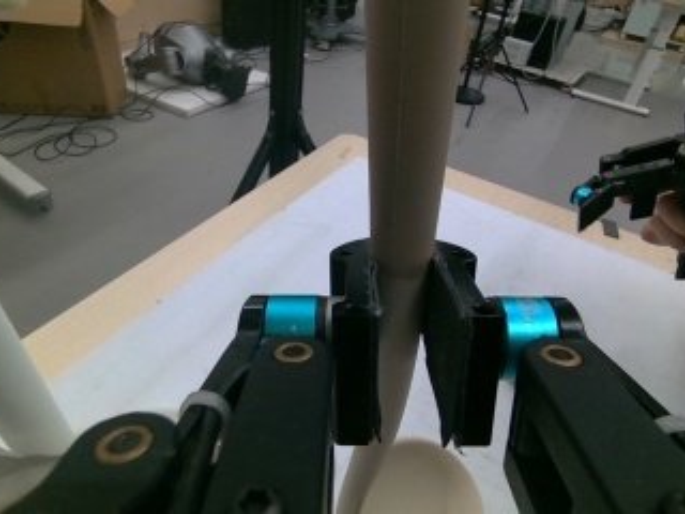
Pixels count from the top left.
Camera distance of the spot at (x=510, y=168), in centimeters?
218.1

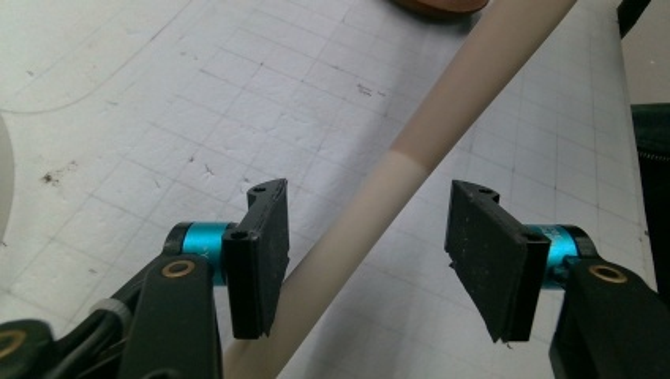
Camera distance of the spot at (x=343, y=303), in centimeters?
13.0

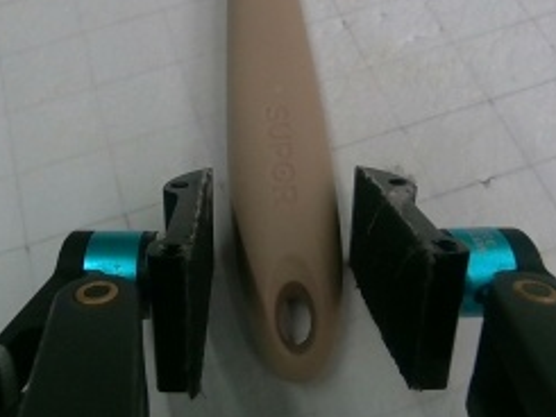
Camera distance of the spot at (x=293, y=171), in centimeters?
9.2

